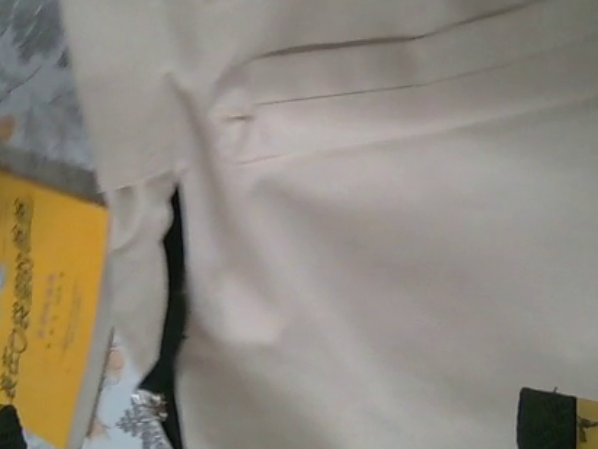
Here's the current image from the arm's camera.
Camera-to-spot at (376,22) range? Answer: Approx. 21.9 cm.
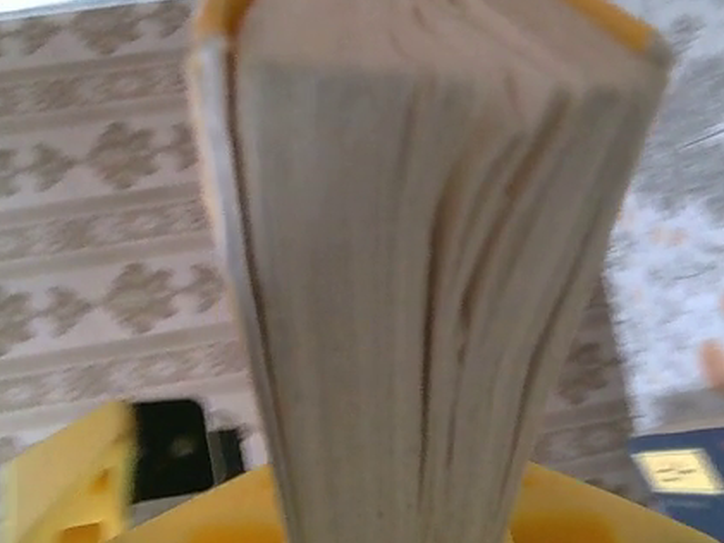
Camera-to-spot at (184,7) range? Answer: Approx. 67.4 cm.
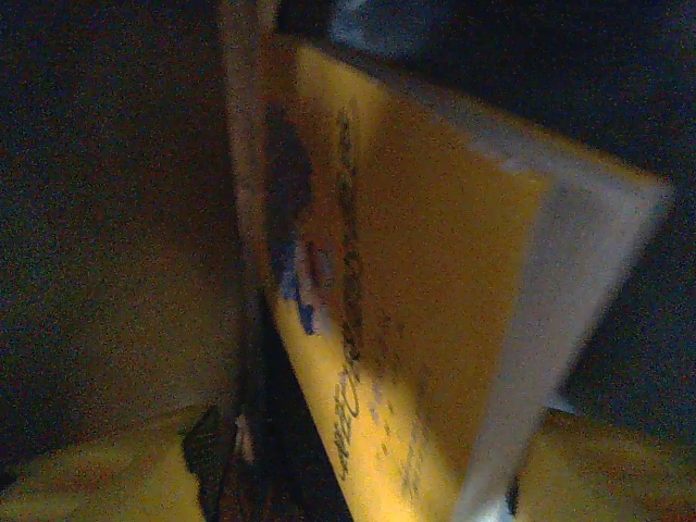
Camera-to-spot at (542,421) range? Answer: Approx. 7.8 cm.
